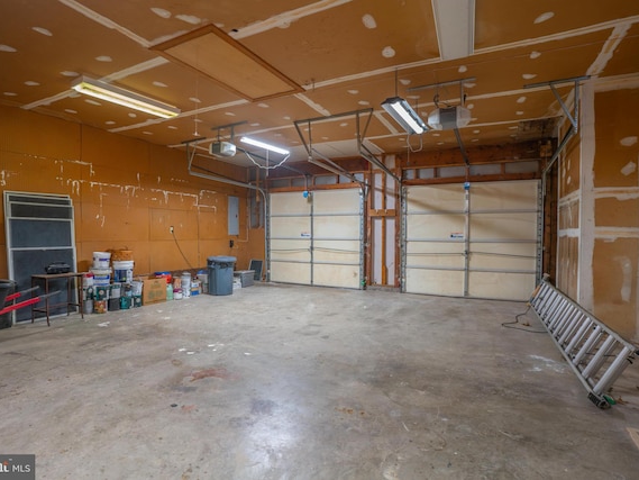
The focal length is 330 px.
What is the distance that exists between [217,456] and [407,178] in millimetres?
7205

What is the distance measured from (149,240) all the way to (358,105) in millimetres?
5103

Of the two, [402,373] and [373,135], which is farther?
[373,135]

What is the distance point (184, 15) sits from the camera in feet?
9.29

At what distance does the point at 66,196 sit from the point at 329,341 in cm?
508

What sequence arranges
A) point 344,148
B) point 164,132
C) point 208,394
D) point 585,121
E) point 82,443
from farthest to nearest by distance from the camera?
point 344,148
point 164,132
point 585,121
point 208,394
point 82,443

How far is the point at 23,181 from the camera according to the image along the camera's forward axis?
16.9 ft

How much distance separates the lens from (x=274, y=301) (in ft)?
22.4

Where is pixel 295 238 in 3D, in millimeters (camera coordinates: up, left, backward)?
(32, 659, -9229)

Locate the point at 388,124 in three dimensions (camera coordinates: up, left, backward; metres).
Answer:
(2.03, -1.20, -5.85)

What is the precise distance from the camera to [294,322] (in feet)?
17.3

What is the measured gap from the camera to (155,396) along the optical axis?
2.80 m

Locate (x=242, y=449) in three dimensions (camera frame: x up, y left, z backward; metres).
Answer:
(-1.35, 0.50, -2.14)

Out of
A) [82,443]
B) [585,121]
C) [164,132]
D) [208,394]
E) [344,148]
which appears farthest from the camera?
[344,148]

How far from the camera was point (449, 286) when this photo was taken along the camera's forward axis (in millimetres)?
7613

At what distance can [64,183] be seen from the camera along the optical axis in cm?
564

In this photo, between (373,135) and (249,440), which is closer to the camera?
(249,440)

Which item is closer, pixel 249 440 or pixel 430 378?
pixel 249 440

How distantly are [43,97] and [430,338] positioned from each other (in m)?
6.32

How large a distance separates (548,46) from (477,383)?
3.37 meters

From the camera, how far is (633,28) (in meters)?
3.05

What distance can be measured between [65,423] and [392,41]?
4.21 meters

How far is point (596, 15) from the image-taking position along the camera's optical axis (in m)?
2.84
